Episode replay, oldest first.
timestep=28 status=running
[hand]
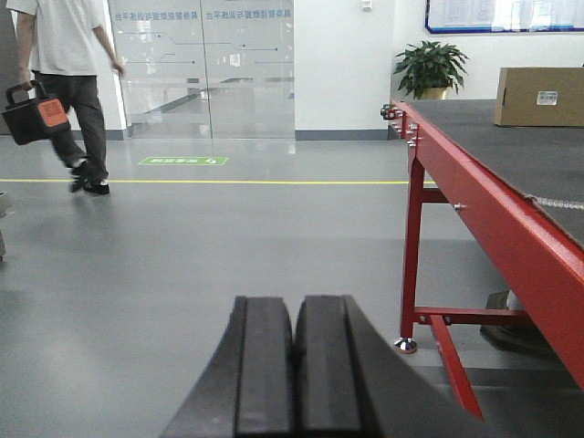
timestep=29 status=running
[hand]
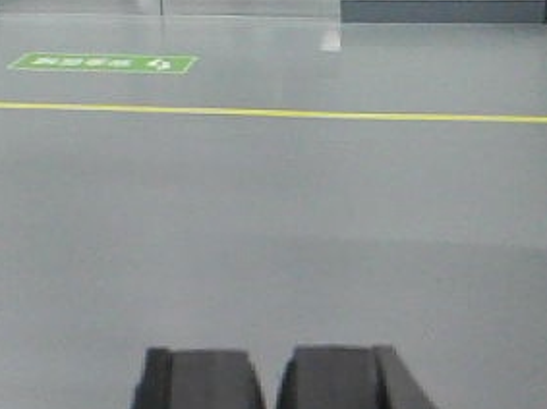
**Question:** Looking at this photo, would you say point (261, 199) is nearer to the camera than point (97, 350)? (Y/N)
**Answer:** N

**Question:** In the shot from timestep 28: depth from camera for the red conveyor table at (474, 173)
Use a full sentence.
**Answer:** Looking through the camera, the red conveyor table at (474, 173) is about 0.85 meters away.

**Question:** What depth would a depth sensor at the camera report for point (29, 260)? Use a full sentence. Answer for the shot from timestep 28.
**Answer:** The estimated depth of point (29, 260) from the camera is 2.19 meters.

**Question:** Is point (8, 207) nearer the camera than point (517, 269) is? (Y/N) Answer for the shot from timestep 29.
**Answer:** N

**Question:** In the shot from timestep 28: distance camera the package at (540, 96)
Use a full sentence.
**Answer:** Relative to the camera, the package at (540, 96) sits at a depth of 1.22 meters.

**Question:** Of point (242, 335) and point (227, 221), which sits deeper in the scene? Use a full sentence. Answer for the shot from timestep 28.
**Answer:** From the camera's viewpoint, the farther of point (242, 335) and point (227, 221) is point (227, 221).

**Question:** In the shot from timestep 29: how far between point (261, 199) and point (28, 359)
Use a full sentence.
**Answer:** The real-world distance between point (261, 199) and point (28, 359) is approximately 0.85 meters.

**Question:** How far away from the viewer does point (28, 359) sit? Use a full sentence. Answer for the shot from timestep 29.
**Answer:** Looking through the camera, point (28, 359) is about 1.83 meters away.

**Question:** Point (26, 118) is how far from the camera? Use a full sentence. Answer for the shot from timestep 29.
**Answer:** Point (26, 118) is at a depth of 3.17 meters.

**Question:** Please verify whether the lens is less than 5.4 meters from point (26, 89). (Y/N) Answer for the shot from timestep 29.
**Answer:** Y

